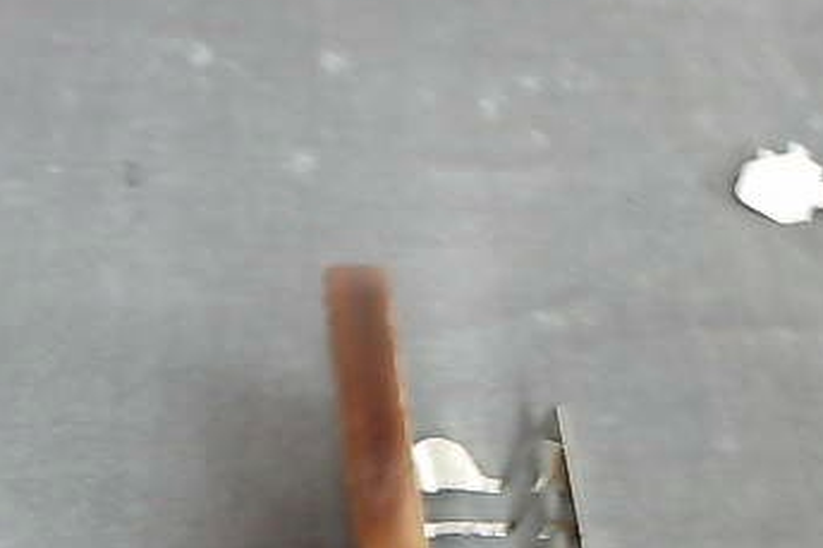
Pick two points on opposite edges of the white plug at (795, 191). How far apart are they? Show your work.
True span: about 3.2 cm
Endpoints: (775, 219), (816, 166)
Span in pixels = sqrt((816 - 775)^2 + (219 - 166)^2) = 67 px
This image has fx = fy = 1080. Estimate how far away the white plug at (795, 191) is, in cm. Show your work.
Distance = focal length * true span / span in pixels = 1080 * 3.2 / 67 = 51.6 cm
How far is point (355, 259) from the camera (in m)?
0.493
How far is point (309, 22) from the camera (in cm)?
56.8
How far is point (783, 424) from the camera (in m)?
0.484
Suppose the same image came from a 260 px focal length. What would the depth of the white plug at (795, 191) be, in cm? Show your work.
Distance = focal length * true span / span in pixels = 260 * 3.2 / 67 = 12.4 cm
